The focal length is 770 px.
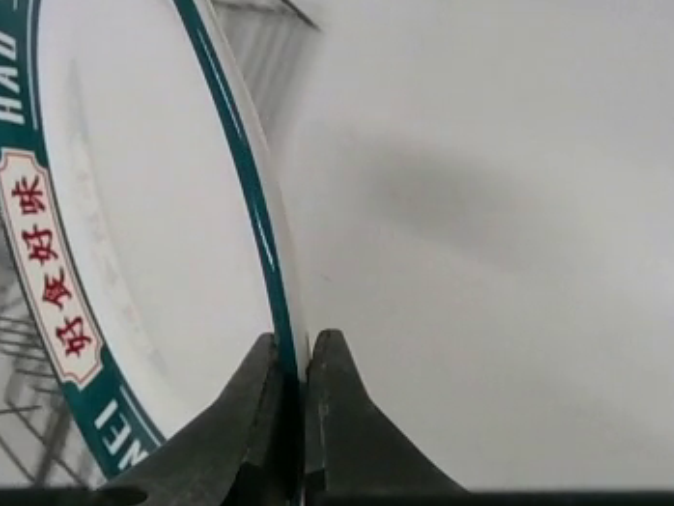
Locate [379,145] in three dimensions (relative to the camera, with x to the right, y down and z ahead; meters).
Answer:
(0.025, -0.063, 0.448)

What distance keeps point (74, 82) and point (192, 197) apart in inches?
2.40

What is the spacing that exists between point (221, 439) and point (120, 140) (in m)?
0.15

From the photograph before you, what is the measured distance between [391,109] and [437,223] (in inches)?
3.15

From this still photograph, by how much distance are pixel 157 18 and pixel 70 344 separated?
0.13m

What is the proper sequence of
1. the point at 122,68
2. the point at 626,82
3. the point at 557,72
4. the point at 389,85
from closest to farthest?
the point at 122,68
the point at 626,82
the point at 557,72
the point at 389,85

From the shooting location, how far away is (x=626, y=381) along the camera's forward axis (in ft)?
1.08

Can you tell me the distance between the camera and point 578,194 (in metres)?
0.36

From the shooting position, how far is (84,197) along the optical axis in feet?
0.83

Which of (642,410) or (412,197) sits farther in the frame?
(412,197)

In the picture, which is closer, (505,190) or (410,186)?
(505,190)

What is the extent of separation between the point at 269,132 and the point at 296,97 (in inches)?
1.20

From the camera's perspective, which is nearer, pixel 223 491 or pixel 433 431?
pixel 223 491

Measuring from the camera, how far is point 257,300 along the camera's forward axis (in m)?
0.18

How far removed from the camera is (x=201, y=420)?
9.8 cm

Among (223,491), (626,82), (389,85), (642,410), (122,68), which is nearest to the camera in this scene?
(223,491)

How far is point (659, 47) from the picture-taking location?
0.35 meters

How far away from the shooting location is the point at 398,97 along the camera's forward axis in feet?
1.46

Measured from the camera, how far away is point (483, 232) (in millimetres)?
391

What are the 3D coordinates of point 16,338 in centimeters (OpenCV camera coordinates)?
(-29.3, 7.9, 69.4)

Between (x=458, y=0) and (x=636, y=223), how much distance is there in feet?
0.55

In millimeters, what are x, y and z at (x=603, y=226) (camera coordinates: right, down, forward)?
(122, -12, 349)

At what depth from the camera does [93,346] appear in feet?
0.87
